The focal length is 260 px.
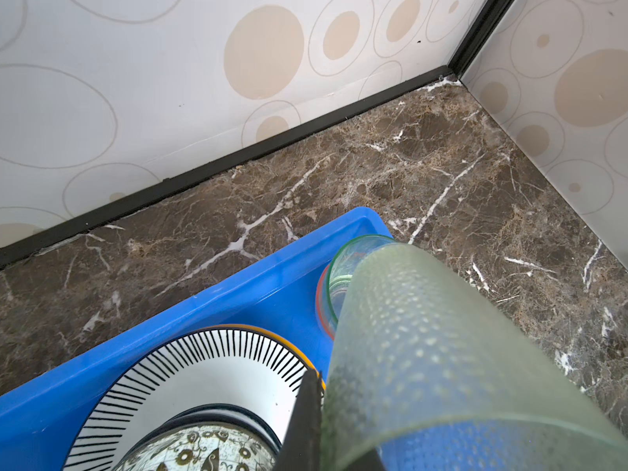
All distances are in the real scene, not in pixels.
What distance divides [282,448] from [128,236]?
0.33 metres

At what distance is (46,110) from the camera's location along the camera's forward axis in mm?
244

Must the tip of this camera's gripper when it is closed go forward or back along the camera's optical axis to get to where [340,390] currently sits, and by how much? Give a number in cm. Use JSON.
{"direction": "back", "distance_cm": 2.0}

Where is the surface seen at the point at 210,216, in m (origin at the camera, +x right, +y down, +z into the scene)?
(-0.130, -0.022, 0.340)

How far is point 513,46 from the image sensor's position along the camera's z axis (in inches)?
18.22

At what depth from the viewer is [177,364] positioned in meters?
0.24

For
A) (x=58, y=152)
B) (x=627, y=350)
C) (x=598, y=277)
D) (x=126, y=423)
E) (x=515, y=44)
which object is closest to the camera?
(x=126, y=423)

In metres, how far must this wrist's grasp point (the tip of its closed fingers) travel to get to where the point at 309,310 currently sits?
0.22

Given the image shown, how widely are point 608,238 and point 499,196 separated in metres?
0.26

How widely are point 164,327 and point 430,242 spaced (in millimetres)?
330

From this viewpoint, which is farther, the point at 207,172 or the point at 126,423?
the point at 207,172

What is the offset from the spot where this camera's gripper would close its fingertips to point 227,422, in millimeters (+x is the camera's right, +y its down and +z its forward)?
(-57, 58, 73)

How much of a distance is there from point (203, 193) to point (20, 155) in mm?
162

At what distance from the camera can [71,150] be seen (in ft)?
0.93

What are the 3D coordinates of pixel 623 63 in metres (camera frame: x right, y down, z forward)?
(0.449, -0.233, 0.363)

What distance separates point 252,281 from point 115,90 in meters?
0.22

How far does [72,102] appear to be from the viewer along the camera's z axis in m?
0.25

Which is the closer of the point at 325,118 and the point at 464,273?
the point at 464,273

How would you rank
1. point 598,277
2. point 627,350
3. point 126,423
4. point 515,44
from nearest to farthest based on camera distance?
point 126,423 < point 627,350 < point 598,277 < point 515,44

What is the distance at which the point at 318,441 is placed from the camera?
65 mm

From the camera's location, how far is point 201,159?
0.38 metres

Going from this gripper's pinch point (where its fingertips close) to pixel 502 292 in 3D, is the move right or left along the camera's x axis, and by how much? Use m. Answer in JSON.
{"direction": "right", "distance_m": 0.261}

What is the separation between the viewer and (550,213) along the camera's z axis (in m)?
0.42

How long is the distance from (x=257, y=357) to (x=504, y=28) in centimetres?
64.3

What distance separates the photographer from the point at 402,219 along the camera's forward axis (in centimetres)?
37.7

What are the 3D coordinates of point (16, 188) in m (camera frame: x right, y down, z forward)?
(-0.300, -0.044, 0.281)
